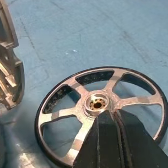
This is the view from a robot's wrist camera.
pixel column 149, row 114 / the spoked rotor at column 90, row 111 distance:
7 centimetres
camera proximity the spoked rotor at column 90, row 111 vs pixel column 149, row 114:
The spoked rotor at column 90, row 111
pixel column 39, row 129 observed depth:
14 centimetres
